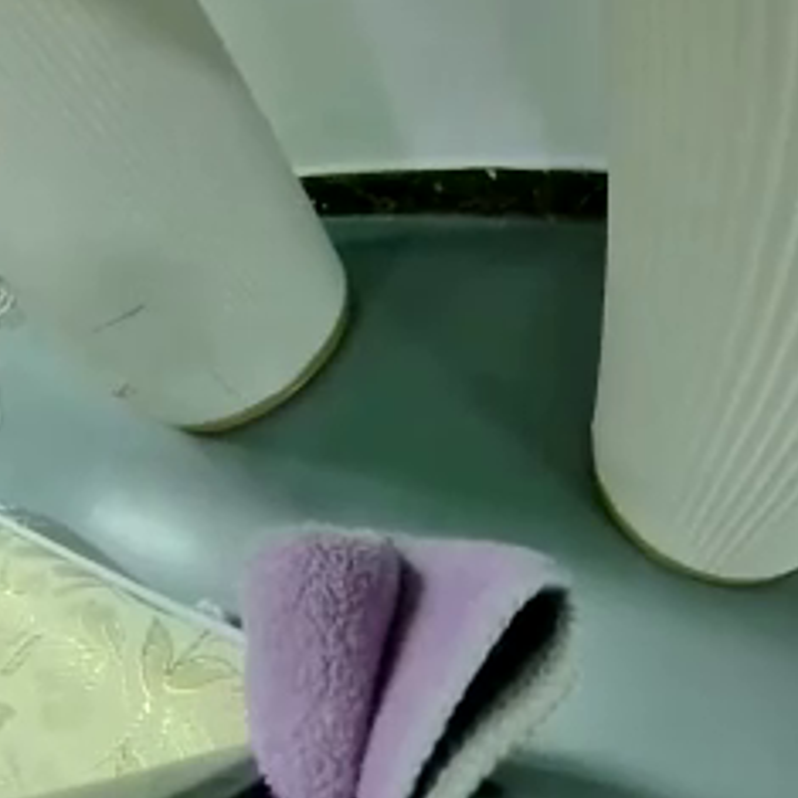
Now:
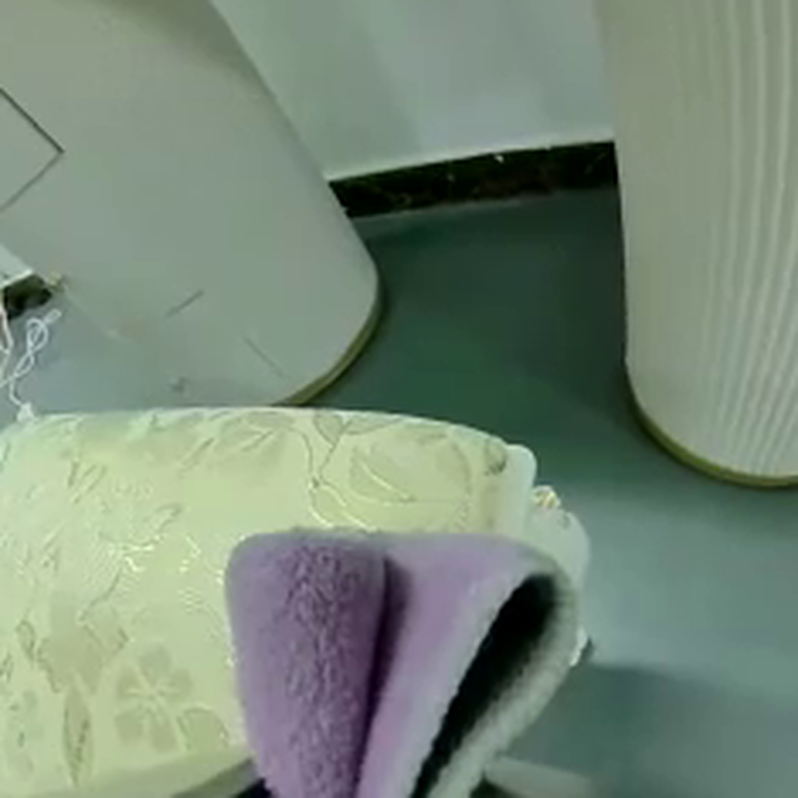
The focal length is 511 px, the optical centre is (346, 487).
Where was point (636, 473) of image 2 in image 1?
[590, 552]
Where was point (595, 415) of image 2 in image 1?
[556, 482]
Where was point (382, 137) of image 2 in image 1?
[365, 136]
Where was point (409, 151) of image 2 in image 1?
[393, 154]
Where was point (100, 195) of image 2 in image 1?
[36, 197]
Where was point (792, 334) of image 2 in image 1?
[777, 458]
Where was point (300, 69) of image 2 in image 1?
[287, 54]
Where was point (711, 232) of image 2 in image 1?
[706, 339]
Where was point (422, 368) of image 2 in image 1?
[385, 396]
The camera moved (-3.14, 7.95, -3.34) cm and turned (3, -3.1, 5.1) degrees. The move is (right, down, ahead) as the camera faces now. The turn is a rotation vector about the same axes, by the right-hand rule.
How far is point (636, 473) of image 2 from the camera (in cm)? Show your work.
Same point in image 1: (590, 552)
Lens distortion: too large to triangulate
Estimated depth ≈ 51.8 cm
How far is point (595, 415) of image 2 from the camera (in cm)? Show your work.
Same point in image 1: (556, 482)
Lens distortion: too large to triangulate
Estimated depth ≈ 57.1 cm
